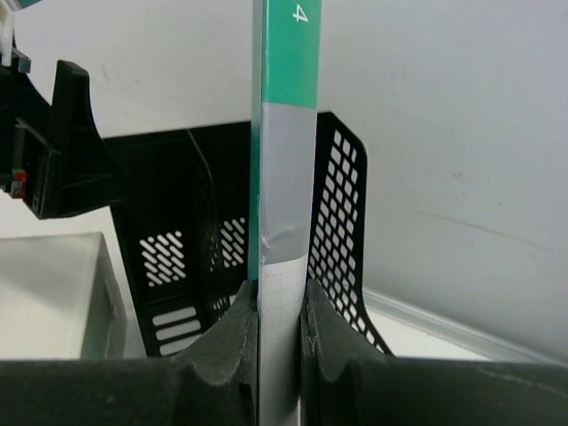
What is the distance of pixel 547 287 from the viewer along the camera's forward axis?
53.4cm

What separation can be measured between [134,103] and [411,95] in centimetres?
42.8

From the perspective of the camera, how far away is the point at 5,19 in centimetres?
23.1

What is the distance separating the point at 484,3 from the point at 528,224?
0.265 m

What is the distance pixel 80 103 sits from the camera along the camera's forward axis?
24.6 centimetres

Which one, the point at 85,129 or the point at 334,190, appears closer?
the point at 85,129

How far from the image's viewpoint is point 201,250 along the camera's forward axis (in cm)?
47.5

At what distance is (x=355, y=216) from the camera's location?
443 mm

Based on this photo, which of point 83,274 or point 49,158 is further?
point 83,274

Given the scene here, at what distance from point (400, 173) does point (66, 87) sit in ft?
1.338

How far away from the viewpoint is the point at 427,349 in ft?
1.803

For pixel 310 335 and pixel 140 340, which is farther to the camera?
pixel 140 340

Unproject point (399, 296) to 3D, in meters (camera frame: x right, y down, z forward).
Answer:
(0.184, 0.133, 0.637)

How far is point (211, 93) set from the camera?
58.0 centimetres

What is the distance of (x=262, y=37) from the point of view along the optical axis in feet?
0.305

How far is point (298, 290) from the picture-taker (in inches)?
4.37

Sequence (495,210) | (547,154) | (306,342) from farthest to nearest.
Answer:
(495,210) → (547,154) → (306,342)

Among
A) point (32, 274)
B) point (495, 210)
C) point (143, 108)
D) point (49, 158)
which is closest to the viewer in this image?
point (49, 158)

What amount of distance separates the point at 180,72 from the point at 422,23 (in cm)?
33.1

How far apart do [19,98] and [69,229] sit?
46.2 cm

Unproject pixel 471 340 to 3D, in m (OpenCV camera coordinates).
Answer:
(0.273, 0.186, 0.577)

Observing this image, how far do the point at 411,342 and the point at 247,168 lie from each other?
13.30 inches

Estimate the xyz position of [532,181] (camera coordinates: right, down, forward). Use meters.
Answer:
(0.292, -0.036, 0.471)
